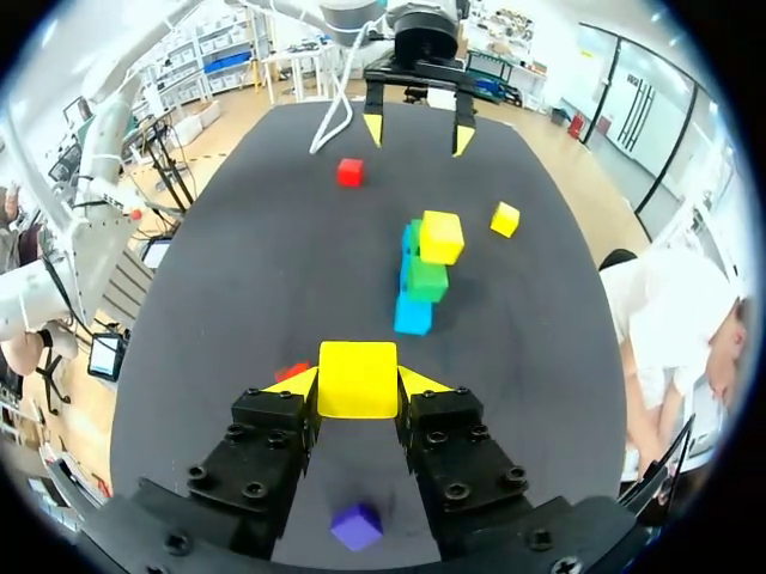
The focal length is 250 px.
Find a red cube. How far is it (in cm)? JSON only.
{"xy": [352, 168], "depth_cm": 32.9}
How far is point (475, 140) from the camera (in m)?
0.456
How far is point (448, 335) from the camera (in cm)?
23.8
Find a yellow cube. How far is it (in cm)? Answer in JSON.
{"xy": [357, 371], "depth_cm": 8.3}
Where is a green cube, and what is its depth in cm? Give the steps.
Location: (426, 278)
Edges: (424, 302), (431, 263)
Span in the image = √((431 - 424)² + (302 - 263)²) = 40 px
Actual span ≈ 3.4 cm
Distance from the camera = focal length × actual span / span in the image = 250 × 3.4 / 40 = 21.2 cm
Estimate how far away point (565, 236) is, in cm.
32.0
